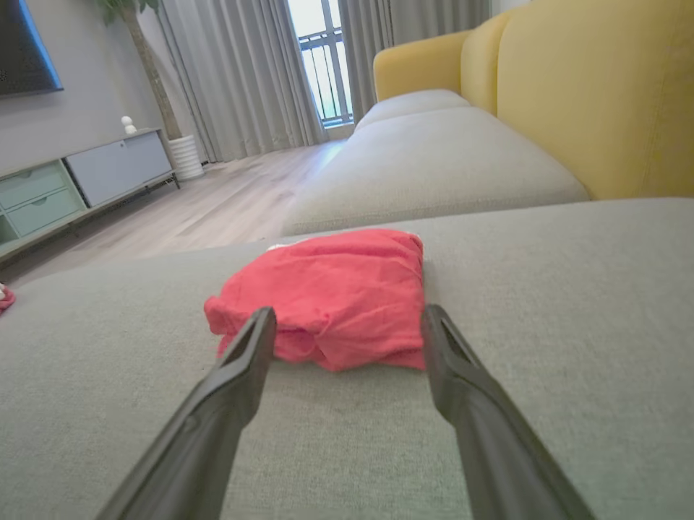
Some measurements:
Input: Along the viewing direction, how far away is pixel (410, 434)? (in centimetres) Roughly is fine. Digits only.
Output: 19
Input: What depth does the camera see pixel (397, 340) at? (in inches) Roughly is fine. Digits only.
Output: 8
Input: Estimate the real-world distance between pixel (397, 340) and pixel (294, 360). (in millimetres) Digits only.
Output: 69
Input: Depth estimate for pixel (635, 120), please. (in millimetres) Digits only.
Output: 509
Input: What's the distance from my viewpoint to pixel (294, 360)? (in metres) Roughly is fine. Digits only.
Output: 0.23
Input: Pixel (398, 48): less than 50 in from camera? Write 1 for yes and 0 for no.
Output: 0
